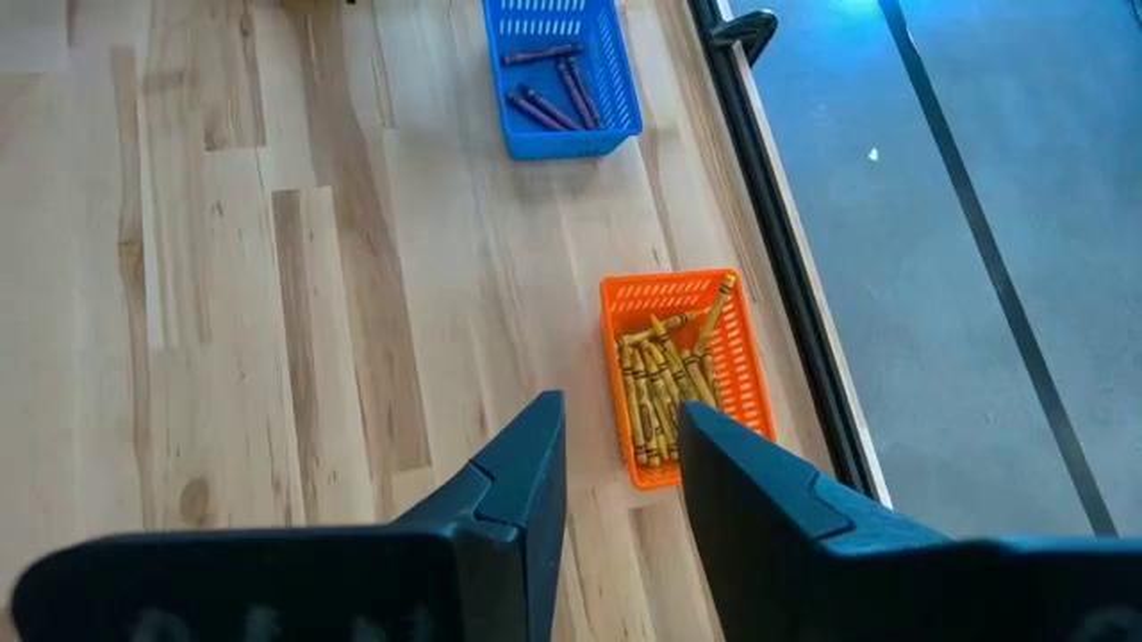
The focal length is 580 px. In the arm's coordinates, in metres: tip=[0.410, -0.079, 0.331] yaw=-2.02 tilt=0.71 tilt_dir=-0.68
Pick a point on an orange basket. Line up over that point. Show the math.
Orange basket: at (661, 295)
Spot straight below the gripper: (504, 491)
Gap right in the image ~ 0.111 m
Gap up in the image ~ 0.147 m
Image right, in the arm's axes = (cos(yaw), sin(yaw)) = (cos(-2.02), sin(-2.02)) = (-0.434, -0.901)
Image up, in the arm's axes = (-sin(yaw), cos(yaw)) = (0.901, -0.434)
Move = gap right * image right + gap up * image up = 0.111 * (-0.434, -0.901) + 0.147 * (0.901, -0.434) = (0.084, -0.164) m
Target = tip + move = (0.410, -0.079) + (0.084, -0.164) = (0.494, -0.243) m
Distance to move = sqrt(0.084**2 + (-0.164)**2) = 0.184 m
Lined up already (within 0.02 m)? 0.184 >= 0.02, so no
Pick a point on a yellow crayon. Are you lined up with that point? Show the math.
Yellow crayon: at (628, 366)
Spot straight below the gripper: (504, 491)
Gap right in the image ~ 0.092 m
Gap up in the image ~ 0.095 m
Image right, in the arm's axes = (cos(yaw), sin(yaw)) = (cos(-2.02), sin(-2.02)) = (-0.434, -0.901)
Image up, in the arm's axes = (-sin(yaw), cos(yaw)) = (0.901, -0.434)
Move = gap right * image right + gap up * image up = 0.092 * (-0.434, -0.901) + 0.095 * (0.901, -0.434) = (0.046, -0.124) m
Target = tip + move = (0.410, -0.079) + (0.046, -0.124) = (0.456, -0.203) m
Distance to move = sqrt(0.046**2 + (-0.124)**2) = 0.132 m
Lined up (within 0.02 m)? 0.132 >= 0.02, so no
